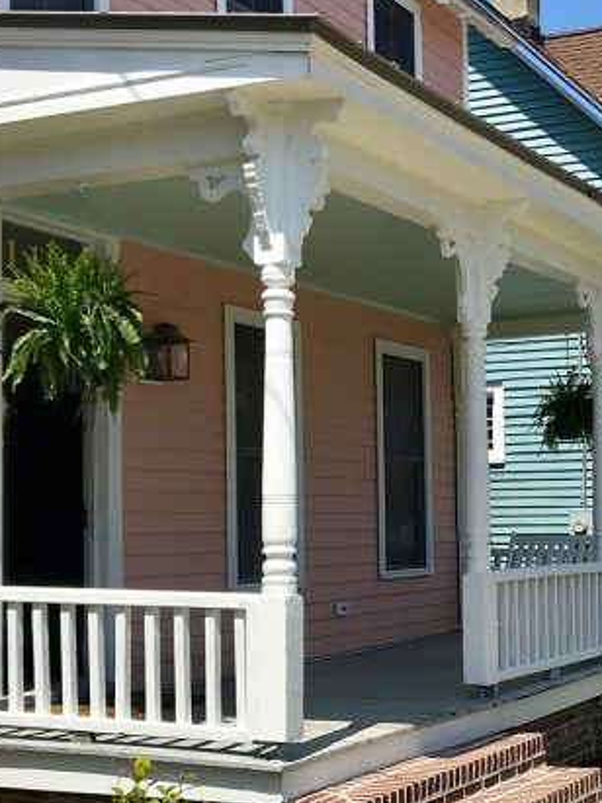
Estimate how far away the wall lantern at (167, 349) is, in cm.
821.1
